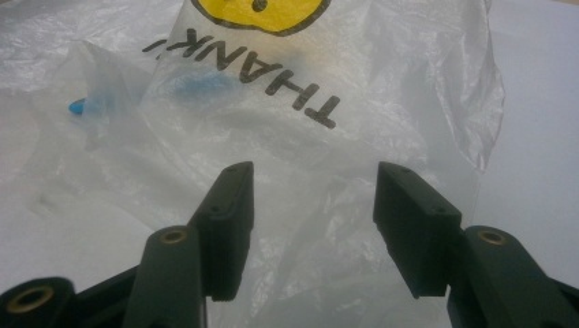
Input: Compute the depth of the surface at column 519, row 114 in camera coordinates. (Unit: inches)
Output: Depth: 9.0 inches.
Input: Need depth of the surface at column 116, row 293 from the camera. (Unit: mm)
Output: It's about 62 millimeters away.
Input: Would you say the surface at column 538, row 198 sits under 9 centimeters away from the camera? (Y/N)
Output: N
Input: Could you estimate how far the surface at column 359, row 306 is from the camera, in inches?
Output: Roughly 6.1 inches from the viewpoint.
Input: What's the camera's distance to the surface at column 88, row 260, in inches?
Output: Around 6.6 inches.
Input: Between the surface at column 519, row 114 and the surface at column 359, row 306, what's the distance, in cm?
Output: I'd say 19.5 centimeters.
